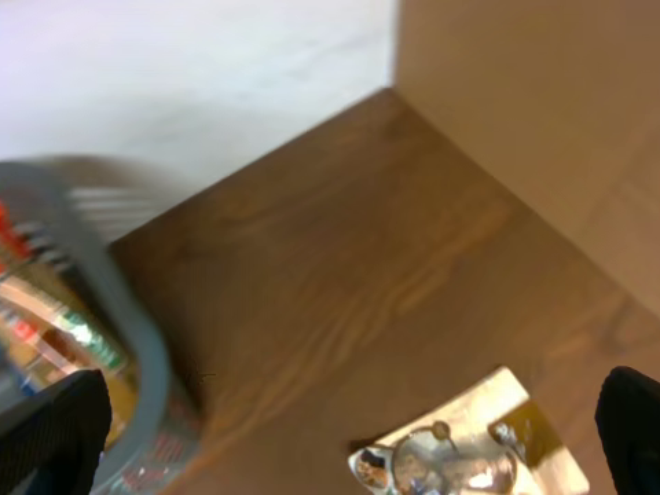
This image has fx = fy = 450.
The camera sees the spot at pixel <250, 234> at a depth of 68 cm.
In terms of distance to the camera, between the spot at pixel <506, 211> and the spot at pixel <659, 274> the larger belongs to the spot at pixel <506, 211>.
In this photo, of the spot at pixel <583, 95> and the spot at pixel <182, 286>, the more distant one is the spot at pixel <182, 286>.
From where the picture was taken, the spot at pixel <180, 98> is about 58 cm away.
